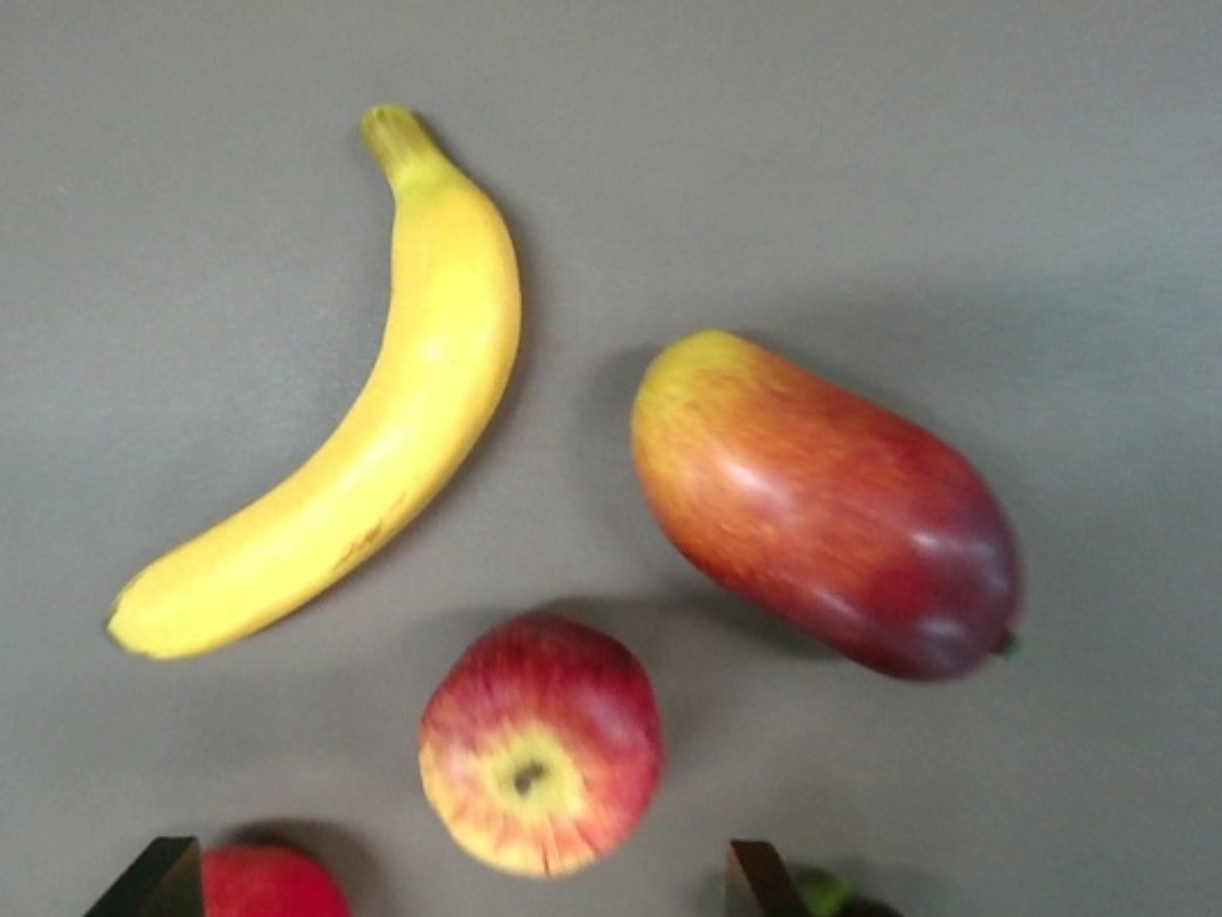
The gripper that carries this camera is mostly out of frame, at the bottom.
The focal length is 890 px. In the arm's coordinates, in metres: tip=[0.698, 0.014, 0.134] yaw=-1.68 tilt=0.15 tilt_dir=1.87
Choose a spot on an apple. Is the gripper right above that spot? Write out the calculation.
Apple: pixel (540, 745)
Where the gripper would land: (519, 743)
Error right in the picture: about 0.006 m
Error up in the picture: about -0.001 m
Picture right, in the arm's axes = (cos(yaw), sin(yaw)) = (cos(-1.68), sin(-1.68)) = (-0.109, -0.994)
Picture up, in the arm's axes = (-sin(yaw), cos(yaw)) = (0.994, -0.109)
Move = error right * picture right + error up * picture up = 0.006 * (-0.109, -0.994) + (-0.001) * (0.994, -0.109) = (-0.002, -0.006) m
Goal = tip + move = (0.698, 0.014) + (-0.002, -0.006) = (0.696, 0.008) m
Distance to move = sqrt((-0.002)^2 + (-0.006)^2) = 0.006 m
Lined up (within 0.02 m)? 0.006 < 0.02, so yes
